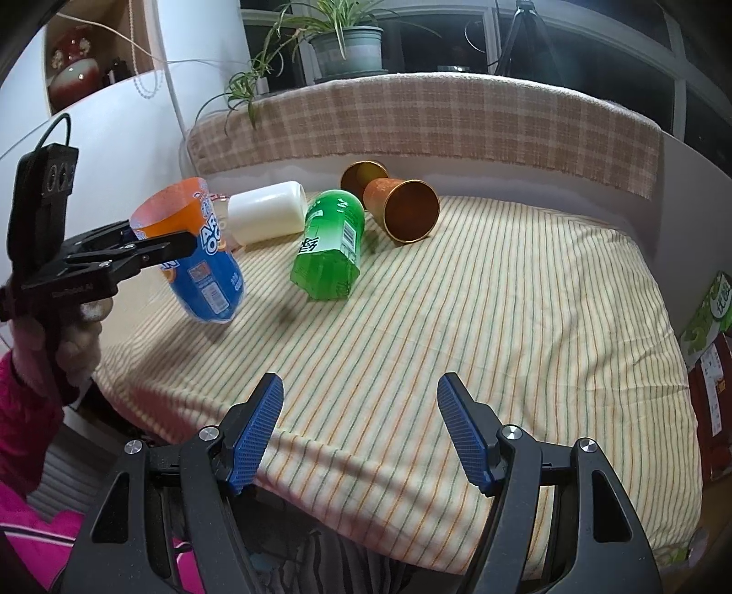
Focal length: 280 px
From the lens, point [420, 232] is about 0.311 m away.
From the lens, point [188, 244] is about 0.156 m away.
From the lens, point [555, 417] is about 0.143 m away.
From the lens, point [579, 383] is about 0.153 m away.
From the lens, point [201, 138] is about 0.479 m away.
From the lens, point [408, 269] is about 0.275 m away.
